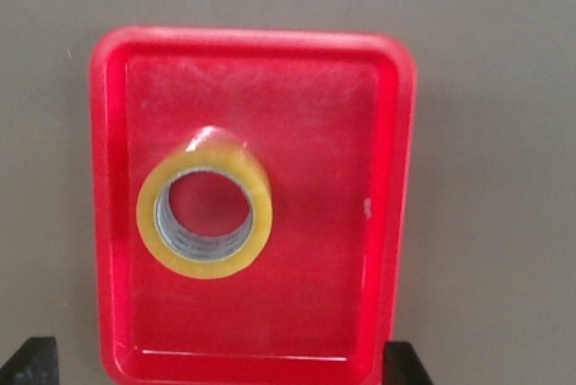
The left-right offset of the plain red tray at (298, 325) with respect to the end effector is 0.05 m right.
Compared with the fingertips, the tape at (196, 256) sits off to the side by 0.04 m left.
Along the tool axis, the tape at (196, 256) sits beyond the tool tip by 0.30 m.
